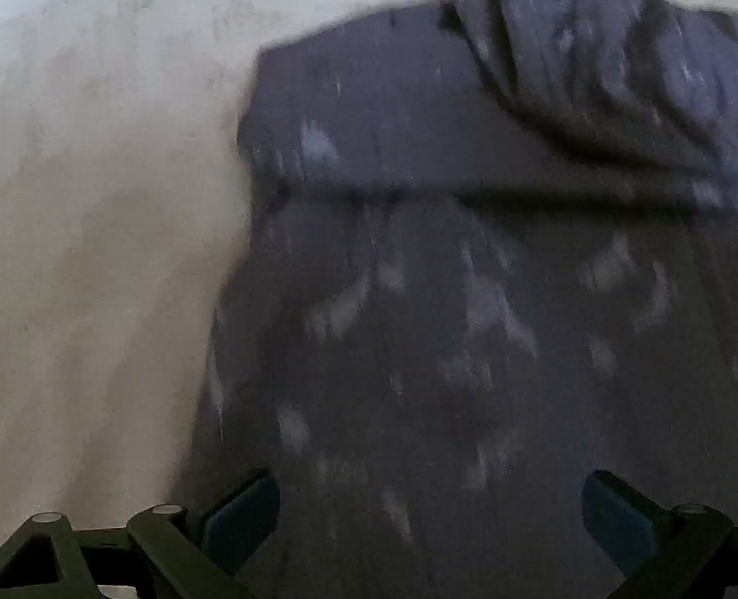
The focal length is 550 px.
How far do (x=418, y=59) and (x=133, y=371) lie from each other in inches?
10.08

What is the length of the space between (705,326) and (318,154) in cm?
19.7

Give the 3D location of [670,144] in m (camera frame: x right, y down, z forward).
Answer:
(0.172, -0.095, 0.281)

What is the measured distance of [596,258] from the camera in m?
0.239

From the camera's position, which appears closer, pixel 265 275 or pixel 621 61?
pixel 265 275

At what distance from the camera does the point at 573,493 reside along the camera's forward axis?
171mm

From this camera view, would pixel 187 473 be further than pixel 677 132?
No

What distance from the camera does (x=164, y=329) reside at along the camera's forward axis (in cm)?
23.4

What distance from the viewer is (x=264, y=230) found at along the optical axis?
256 millimetres

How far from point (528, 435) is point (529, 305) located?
60mm

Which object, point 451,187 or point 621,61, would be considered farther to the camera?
point 621,61

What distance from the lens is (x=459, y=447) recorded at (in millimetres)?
186

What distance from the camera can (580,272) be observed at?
23.4 cm

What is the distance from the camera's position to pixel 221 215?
274 mm

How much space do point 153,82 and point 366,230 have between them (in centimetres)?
24.6

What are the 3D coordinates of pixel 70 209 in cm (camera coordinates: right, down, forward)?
(-17.9, -5.7, 29.6)

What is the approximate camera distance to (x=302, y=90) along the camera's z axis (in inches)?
13.02

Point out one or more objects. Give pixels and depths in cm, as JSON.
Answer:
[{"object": "white bed", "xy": [30, 272], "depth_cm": 26.8}, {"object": "large dark purple-grey garment", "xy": [512, 318], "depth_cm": 21.9}]
